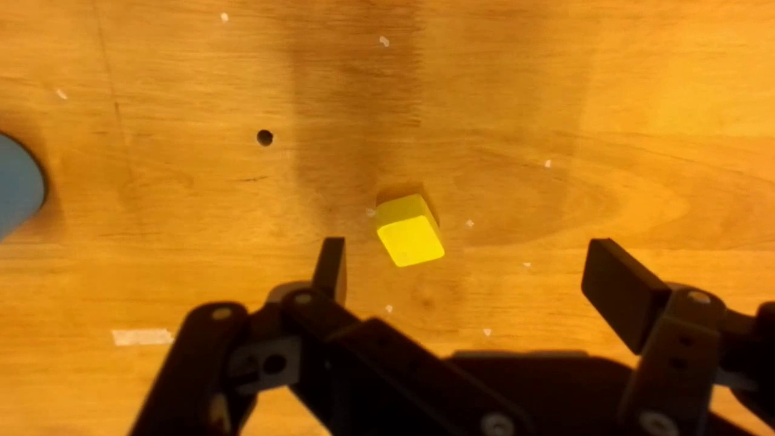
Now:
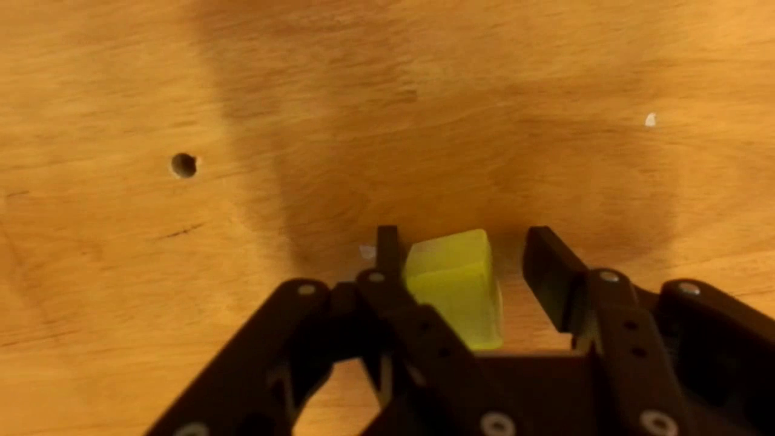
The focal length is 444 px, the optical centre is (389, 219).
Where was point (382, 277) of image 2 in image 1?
on the gripper
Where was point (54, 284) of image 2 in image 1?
[153, 199]
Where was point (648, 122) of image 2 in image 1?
[546, 164]
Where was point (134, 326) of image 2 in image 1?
[203, 235]
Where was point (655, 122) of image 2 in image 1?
[550, 165]
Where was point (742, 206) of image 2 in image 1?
[588, 220]
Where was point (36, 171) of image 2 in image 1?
[161, 123]
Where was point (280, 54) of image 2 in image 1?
[342, 83]
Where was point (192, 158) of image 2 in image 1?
[271, 135]
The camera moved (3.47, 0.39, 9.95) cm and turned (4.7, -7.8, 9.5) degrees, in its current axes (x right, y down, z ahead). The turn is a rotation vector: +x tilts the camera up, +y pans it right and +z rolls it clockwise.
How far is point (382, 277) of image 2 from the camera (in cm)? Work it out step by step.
In image 1: it moves with the camera, so can't triangulate
Estimated depth ≈ 12.3 cm
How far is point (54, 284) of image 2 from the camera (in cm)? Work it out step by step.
In image 1: (153, 199)
Lens distortion: small
Without the rotation = (153, 199) rotated by (-4.7, 7.8, -9.5) degrees = (228, 268)
Disparity in x = 228 − 54 = 174 px
Pixels from centre = 228 − 389 = -161 px
Depth = (focal length × move right − pixels from centre × move ahead) ÷ disparity = (444 × 3.47 − (-161) × 9.95) ÷ 174 = (1540.68 − (-1601.95)) ÷ 174 = 3142.63 ÷ 174 = 18.1 cm
